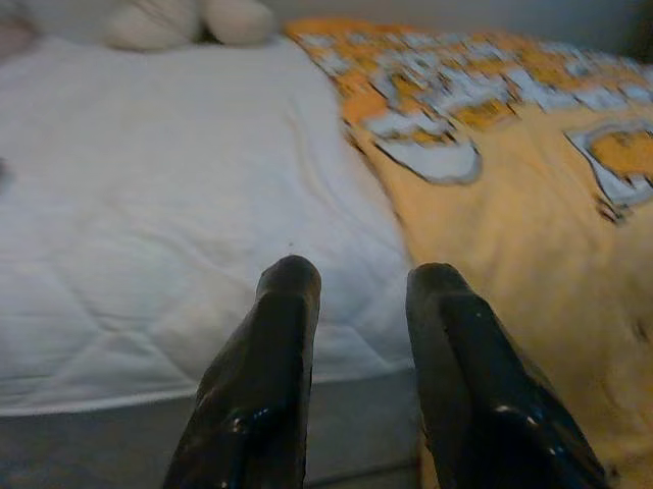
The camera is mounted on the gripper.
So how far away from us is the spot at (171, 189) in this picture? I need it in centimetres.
Approximately 50.5 centimetres.
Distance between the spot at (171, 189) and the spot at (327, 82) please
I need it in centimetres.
The distance is about 50.7 centimetres.
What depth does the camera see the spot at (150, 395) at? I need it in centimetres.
37.7 centimetres, roughly.
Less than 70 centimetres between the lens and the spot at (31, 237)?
Yes
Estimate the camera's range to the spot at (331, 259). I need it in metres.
It's roughly 0.426 metres from the lens.
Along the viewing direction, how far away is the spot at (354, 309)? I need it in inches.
16.1 inches or so.
